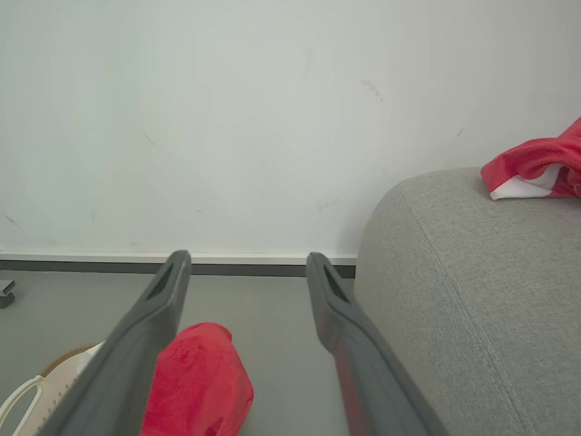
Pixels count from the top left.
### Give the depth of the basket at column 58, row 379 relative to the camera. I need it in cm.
Roughly 39.5 centimeters.

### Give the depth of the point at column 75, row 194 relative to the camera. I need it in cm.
Roughly 65.1 centimeters.

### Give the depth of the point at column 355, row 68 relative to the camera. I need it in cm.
Roughly 51.4 centimeters.

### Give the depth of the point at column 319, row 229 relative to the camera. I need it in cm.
Roughly 68.2 centimeters.

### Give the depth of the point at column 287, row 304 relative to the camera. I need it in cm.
Roughly 68.6 centimeters.

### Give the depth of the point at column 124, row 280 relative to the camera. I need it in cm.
Roughly 76.0 centimeters.

